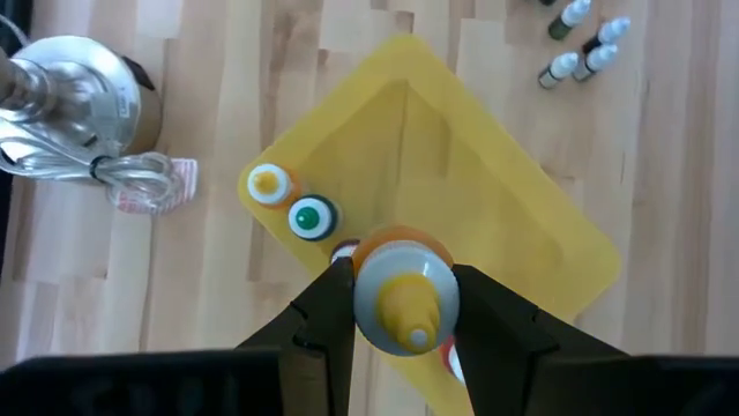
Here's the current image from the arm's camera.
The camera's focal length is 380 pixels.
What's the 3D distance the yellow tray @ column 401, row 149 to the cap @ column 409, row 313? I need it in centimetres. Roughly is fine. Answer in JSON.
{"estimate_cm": 28}
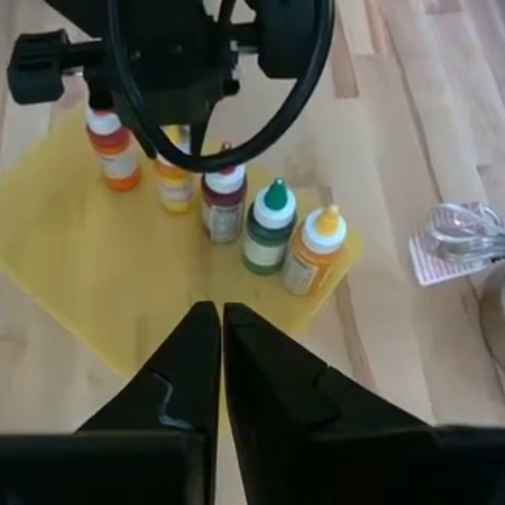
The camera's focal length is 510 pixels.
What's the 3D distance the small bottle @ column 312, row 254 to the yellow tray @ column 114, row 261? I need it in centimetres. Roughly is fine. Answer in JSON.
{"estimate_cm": 17}
